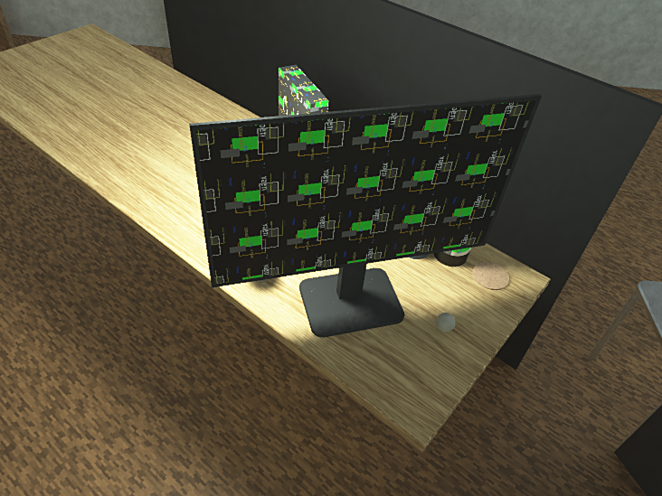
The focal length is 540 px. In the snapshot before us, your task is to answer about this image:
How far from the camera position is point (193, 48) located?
2.445m

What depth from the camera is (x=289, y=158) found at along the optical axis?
0.922m

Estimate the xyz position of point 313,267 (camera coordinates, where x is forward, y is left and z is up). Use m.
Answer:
(1.140, 0.037, -0.042)

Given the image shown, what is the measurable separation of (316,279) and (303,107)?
43.7 cm

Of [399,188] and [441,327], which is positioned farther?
[441,327]

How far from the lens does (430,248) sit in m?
1.197

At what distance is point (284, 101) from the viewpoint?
4.822ft

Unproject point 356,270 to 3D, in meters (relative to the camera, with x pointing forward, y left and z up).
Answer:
(1.201, -0.057, -0.050)

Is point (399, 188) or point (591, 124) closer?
point (399, 188)

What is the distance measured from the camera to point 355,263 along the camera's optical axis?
1167mm

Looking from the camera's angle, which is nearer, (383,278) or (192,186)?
(383,278)

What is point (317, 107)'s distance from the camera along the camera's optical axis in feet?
4.388

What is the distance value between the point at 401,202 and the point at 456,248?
0.741ft

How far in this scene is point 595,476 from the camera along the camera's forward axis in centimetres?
187.7

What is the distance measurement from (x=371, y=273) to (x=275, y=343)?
96.4cm

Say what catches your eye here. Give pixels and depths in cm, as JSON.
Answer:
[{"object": "monitor", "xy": [353, 196], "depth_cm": 102.4}, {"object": "ball", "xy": [445, 322], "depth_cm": 119.7}, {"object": "coaster", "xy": [490, 276], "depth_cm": 135.1}]

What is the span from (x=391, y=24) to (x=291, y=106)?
0.517 m

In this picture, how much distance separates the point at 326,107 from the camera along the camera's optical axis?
134.8 cm
